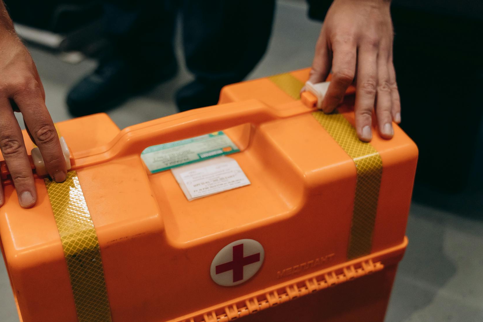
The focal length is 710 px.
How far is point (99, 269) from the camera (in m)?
0.730
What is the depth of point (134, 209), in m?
0.739
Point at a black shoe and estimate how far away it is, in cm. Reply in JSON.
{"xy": [115, 85], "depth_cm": 154.8}
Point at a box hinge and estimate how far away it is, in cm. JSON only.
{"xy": [233, 311], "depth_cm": 80.7}
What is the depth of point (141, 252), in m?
0.737
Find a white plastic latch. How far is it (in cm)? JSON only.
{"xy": [42, 163], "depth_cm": 76.1}
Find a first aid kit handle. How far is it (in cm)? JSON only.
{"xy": [180, 129], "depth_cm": 77.8}
